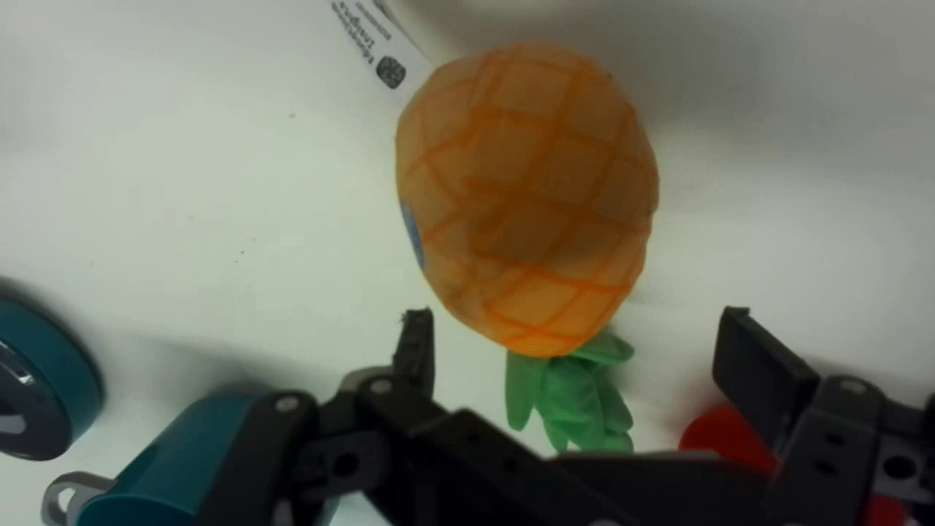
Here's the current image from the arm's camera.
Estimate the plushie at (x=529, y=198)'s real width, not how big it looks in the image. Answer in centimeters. Approx. 7.1 cm
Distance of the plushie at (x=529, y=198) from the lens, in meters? Approx. 0.142 m
